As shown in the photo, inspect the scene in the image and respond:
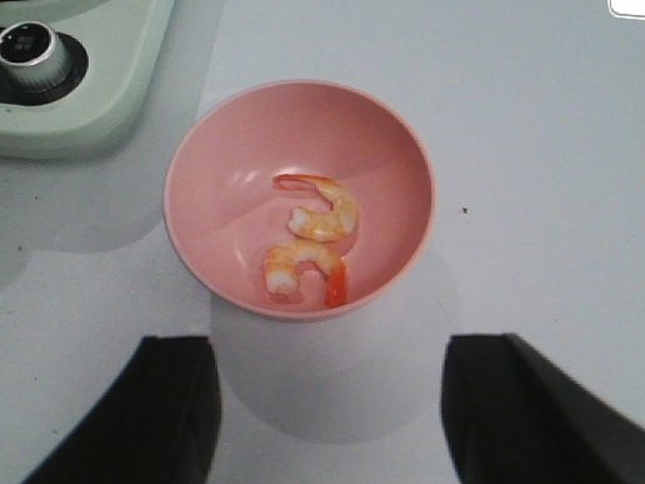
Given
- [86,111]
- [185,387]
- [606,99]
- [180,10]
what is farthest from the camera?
[180,10]

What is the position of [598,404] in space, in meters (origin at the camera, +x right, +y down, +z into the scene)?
(0.039, 0.023, 0.089)

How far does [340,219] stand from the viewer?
0.35 metres

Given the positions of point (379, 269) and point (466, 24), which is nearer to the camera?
point (379, 269)

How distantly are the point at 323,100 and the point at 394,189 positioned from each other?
0.06 meters

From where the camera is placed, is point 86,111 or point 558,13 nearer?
point 86,111

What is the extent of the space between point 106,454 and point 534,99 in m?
0.38

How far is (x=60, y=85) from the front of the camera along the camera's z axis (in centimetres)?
32.5

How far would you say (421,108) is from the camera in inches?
15.72

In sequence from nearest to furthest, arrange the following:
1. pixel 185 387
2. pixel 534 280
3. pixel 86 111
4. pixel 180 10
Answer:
pixel 185 387, pixel 86 111, pixel 534 280, pixel 180 10

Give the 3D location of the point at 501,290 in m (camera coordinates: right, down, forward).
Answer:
(0.100, 0.027, 0.347)

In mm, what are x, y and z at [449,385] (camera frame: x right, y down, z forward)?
(23, 26, 111)

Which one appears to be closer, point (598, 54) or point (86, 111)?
point (86, 111)

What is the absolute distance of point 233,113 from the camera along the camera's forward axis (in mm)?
328

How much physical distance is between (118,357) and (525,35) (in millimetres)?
336

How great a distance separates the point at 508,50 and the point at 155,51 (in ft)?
0.77

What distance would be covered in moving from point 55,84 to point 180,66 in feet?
0.34

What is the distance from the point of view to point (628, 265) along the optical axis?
1.164 ft

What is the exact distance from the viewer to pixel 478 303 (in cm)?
34.4

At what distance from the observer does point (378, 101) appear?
327 millimetres

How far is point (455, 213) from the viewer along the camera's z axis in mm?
367

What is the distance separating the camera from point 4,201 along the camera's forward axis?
0.36 m

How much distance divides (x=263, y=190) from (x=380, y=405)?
13.6 centimetres
